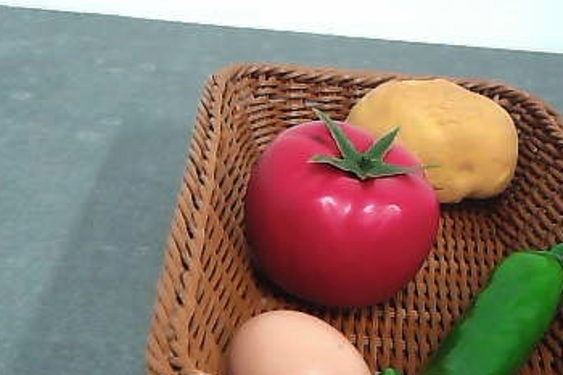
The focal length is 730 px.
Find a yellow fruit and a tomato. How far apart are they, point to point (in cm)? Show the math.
Yellow fruit: at (462, 134), depth ≈ 37.7 cm
Tomato: at (340, 201), depth ≈ 28.8 cm
Gap across the image ≈ 8.5 cm
Depth gap = 37.7 − 28.8 = 8.9 cm
Straight-line distance = √(gap across the image² + depth gap²) = √(8.5² + 8.9²) = 12.3 cm
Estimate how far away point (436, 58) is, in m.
0.68
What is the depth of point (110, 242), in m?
0.38
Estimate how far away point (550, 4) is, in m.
0.70
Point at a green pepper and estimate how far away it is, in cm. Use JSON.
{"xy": [489, 343], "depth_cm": 27.1}
